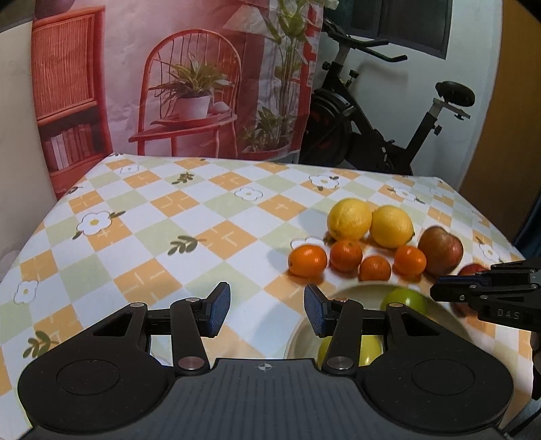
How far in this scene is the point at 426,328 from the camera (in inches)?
2.78

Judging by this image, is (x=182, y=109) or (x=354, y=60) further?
(x=354, y=60)

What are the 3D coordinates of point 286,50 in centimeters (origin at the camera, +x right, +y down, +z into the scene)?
(9.7, -81.5, 94.8)

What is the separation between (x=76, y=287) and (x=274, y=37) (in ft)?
3.660

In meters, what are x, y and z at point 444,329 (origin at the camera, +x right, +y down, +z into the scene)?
(0.059, 0.033, 0.064)

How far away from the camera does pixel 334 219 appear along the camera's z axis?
0.300 metres

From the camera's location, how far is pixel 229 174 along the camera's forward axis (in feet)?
1.466

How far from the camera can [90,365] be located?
4.9 centimetres

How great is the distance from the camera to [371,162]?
125.6cm

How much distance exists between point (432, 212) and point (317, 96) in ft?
3.658

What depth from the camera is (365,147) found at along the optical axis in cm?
125.2

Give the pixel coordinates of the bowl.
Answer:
(345, 293)

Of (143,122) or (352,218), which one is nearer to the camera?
(352,218)

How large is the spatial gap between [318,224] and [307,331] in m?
0.189

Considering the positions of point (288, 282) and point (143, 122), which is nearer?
point (288, 282)

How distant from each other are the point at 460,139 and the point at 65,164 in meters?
1.785

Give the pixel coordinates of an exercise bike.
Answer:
(376, 148)

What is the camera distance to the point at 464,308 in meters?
0.229

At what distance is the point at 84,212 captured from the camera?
0.312 m
